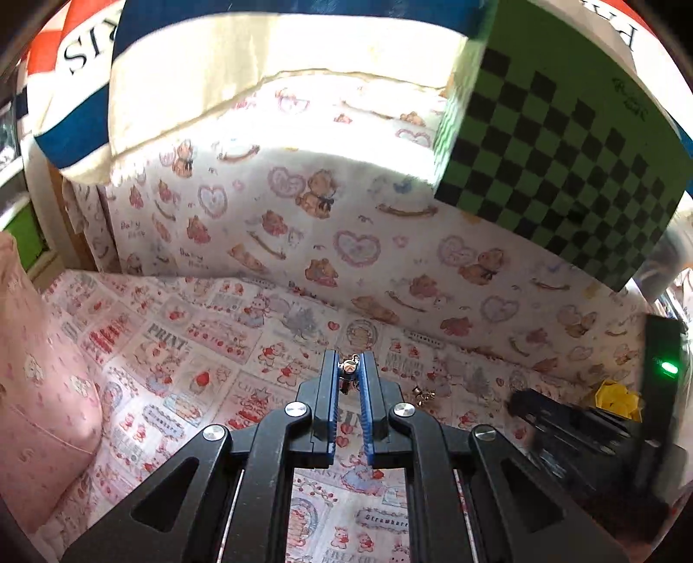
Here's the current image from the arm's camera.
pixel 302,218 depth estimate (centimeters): 19.6
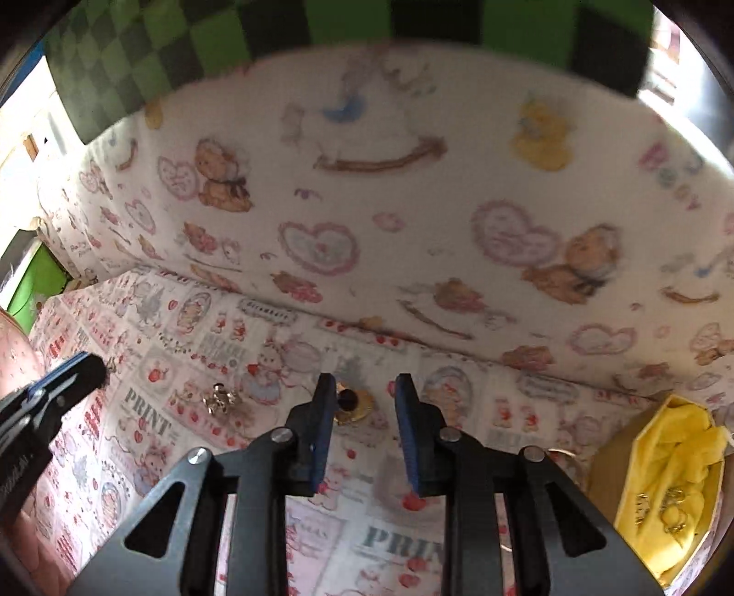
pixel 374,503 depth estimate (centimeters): 10.9
